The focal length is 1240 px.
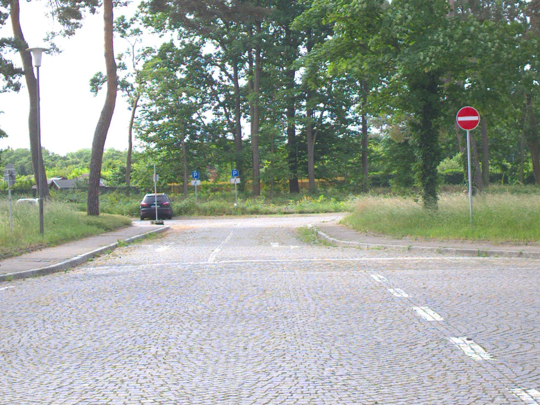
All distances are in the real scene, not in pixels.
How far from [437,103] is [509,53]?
3.54 meters

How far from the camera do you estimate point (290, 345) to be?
11.7 m

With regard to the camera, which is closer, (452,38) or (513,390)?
(513,390)

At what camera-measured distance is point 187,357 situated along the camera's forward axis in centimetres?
1105

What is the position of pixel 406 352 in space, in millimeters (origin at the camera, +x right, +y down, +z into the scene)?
(1227, 1332, 11122)

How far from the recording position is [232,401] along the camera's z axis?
866 cm

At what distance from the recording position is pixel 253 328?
43.0 ft

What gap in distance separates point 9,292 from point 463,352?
9.67 metres

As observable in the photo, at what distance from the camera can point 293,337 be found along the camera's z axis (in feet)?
40.1

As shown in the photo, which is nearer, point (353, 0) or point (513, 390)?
point (513, 390)

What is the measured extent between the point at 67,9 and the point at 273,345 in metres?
45.9

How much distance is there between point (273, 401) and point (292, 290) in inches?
362

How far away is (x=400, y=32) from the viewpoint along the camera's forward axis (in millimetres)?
32739

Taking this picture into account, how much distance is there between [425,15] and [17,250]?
486 inches

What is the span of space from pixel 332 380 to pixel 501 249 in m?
18.4

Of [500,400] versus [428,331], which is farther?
[428,331]

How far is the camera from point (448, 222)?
33115mm

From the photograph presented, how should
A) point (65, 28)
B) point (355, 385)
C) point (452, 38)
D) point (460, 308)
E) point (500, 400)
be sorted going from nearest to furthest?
point (500, 400) → point (355, 385) → point (460, 308) → point (452, 38) → point (65, 28)

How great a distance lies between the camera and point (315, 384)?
9367 millimetres

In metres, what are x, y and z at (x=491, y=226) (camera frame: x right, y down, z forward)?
(5.45, 0.59, 30.63)

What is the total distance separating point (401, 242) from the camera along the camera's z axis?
31.9 metres

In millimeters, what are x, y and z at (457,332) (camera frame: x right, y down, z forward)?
(1886, 1294, 12492)

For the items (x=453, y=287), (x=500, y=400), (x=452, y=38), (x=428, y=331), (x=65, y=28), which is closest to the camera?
(x=500, y=400)
